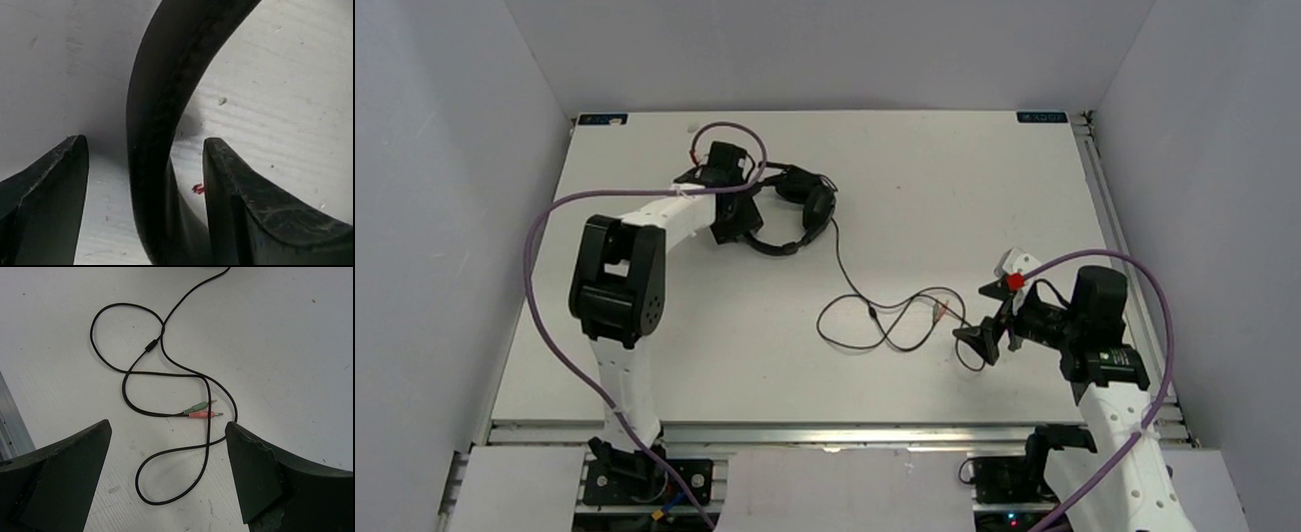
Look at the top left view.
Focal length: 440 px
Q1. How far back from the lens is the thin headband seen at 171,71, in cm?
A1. ~10.1 cm.

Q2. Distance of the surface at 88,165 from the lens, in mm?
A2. ~153 mm.

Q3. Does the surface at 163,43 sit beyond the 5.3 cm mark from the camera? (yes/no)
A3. Yes.

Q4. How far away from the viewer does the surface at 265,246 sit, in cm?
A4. ~6.3 cm.

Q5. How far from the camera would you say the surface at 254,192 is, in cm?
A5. ~9.5 cm.

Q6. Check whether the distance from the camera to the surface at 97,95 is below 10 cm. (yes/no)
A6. No.

